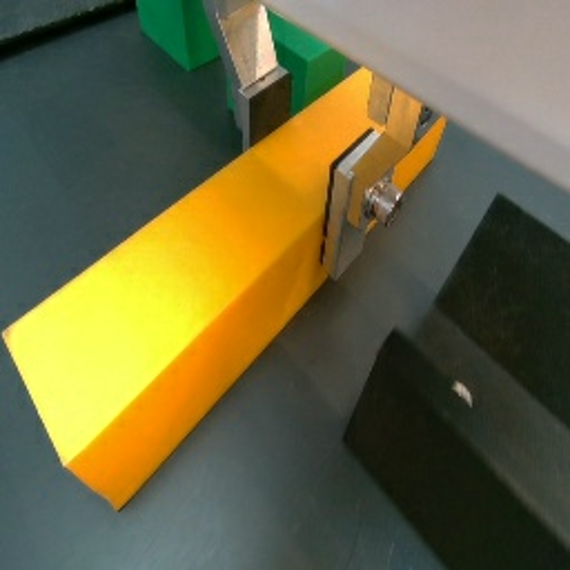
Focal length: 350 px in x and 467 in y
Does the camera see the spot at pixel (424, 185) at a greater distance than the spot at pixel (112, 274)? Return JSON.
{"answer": true}
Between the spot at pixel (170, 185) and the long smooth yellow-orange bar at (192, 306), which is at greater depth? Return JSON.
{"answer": "spot at pixel (170, 185)"}
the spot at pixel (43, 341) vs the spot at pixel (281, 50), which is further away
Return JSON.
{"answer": "spot at pixel (281, 50)"}
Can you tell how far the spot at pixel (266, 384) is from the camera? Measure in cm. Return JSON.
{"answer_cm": 13.0}
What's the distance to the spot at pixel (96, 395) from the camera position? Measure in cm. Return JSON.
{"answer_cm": 8.2}
